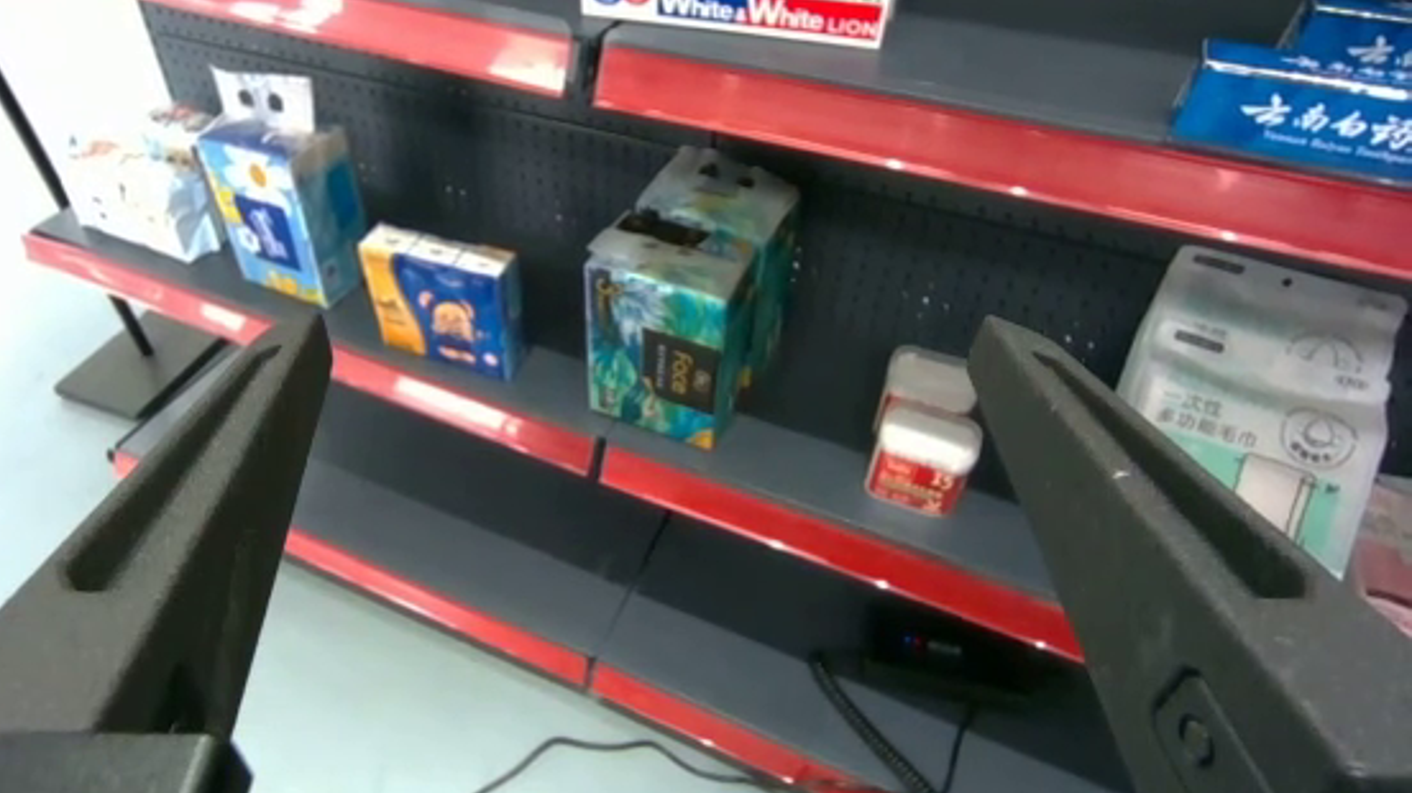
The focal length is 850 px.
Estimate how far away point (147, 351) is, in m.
1.542
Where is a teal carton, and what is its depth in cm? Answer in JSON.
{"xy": [671, 313], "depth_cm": 70.2}
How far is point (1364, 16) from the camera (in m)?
0.464
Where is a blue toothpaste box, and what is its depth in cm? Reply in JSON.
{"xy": [1351, 29], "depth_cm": 46.8}
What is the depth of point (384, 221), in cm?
110.3
